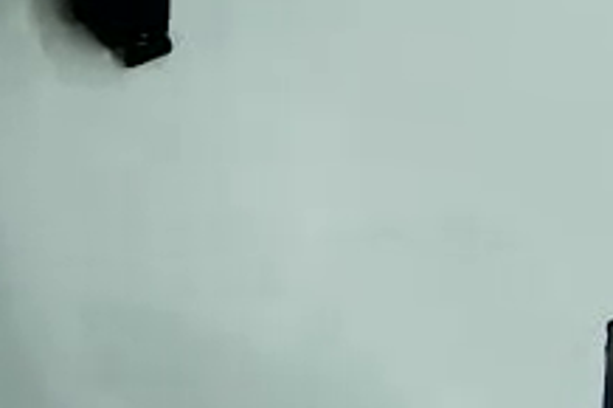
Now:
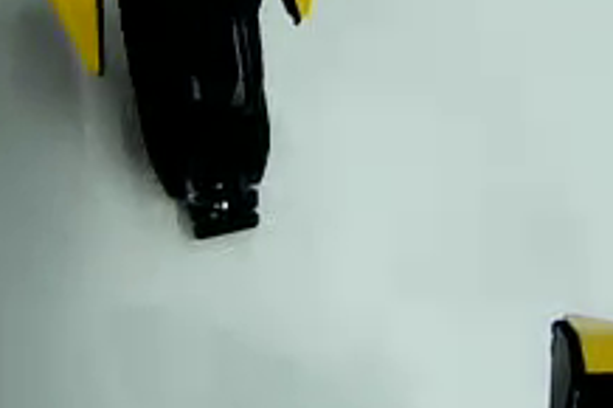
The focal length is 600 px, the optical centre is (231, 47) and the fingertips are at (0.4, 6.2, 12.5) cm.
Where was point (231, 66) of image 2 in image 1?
out of view
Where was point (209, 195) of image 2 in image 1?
[132, 34]
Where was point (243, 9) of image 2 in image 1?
out of view
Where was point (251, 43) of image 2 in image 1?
out of view
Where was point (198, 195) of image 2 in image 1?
[123, 38]
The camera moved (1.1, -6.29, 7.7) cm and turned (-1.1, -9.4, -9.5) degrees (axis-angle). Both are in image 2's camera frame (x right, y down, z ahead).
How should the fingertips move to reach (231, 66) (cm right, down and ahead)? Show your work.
In image 1: out of view, so can't triangulate
Depth ≈ 18.5 cm
Right of the camera = (x - centre x) * depth / focal length = (231 - 231) * 18.5 / 600 = 0.0 cm
Down from the camera = (y - centre y) * depth / focal length = (66 - 47) * 18.5 / 600 = 0.6 cm
From the fingertips = (right, down, depth) - fingertips = (0.0, 0.6, 18.5) - (0.4, 6.2, 12.5) = (-0.4, -5.6, 6.0) cm
Between the fingers? no
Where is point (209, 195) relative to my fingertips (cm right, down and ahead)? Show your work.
In image 1: (132, 34)
Lens distortion: small
With the camera's turn undone = (132, 34) rotated by (1.1, 9.4, 9.5) degrees = (235, 15)
Shift in y = 15 - 195 = -180 px
Pixels from centre = 15 - 47 = -32 px
Depth = (focal length * move down - pixels from centre * move ahead) / shift = (600 * (-6.29) - (-32) * 7.7) / (-180) = (-3774 - (-246.4)) / (-180) = -3527.6 / (-180) = 19.6 cm
Right of the camera = (x - centre x) * depth / focal length = (209 - 231) * 19.6 / 600 = -0.7 cm
Down from the camera = (y - centre y) * depth / focal length = (195 - 47) * 19.6 / 600 = 4.8 cm
From the fingertips = (right, down, depth) - fingertips = (-0.7, 4.8, 19.6) - (0.4, 6.2, 12.5) = (-1.1, -1.4, 7.1) cm
Between the fingers? no
